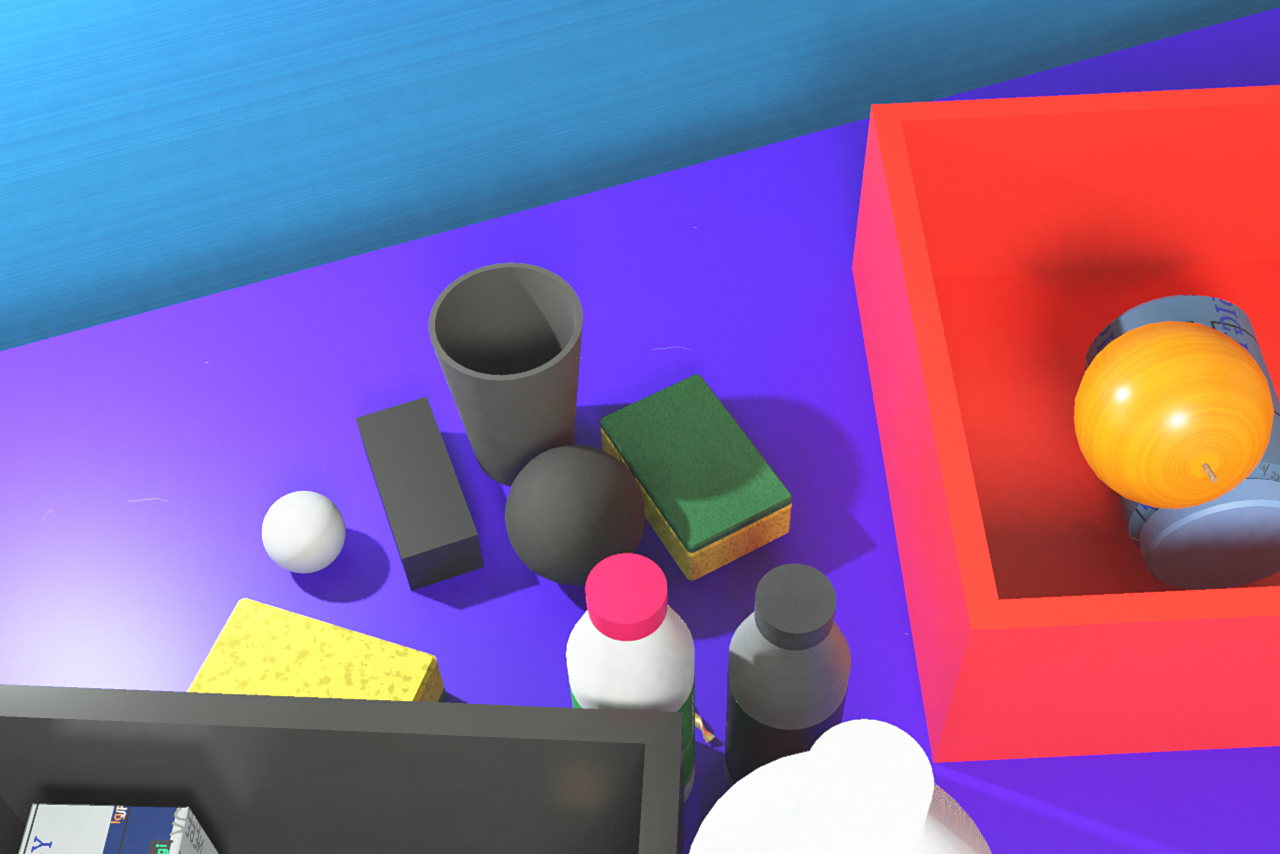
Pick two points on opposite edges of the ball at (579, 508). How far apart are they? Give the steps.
Physical size ≈ 6.4 cm
Opposite edges: (515, 550), (631, 475)
Size in the image = √((631 - 515)² + (550 - 475)²) = 138 px
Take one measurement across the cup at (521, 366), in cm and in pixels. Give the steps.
Physical size ≈ 6.5 cm
Opposite edges: (452, 393), (580, 344)
Size in the image = √((580 - 452)² + (393 - 344)²) = 137 px
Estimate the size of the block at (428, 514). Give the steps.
Physical size ≈ 9.4 cm
Opposite edges: (393, 407), (449, 578)
Size in the image = √((449 - 393)² + (578 - 407)²) = 180 px
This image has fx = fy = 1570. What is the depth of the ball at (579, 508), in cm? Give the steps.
Distance = focal length · physical size / size in the image = 1570 · 6.4 / 138 = 72.8 cm
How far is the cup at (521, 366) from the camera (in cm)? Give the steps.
Distance = focal length · physical size / size in the image = 1570 · 6.5 / 137 = 74.5 cm
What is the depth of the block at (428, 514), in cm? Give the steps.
Distance = focal length · physical size / size in the image = 1570 · 9.4 / 180 = 82.0 cm
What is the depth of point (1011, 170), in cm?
80.8
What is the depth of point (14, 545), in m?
0.785
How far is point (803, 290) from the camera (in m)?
0.872
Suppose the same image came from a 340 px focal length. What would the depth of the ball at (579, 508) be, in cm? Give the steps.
Distance = focal length · physical size / size in the image = 340 · 6.4 / 138 = 15.8 cm
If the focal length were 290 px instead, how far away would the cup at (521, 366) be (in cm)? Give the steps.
Distance = focal length · physical size / size in the image = 290 · 6.5 / 137 = 13.8 cm
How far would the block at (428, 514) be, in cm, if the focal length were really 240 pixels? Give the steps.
Distance = focal length · physical size / size in the image = 240 · 9.4 / 180 = 12.5 cm
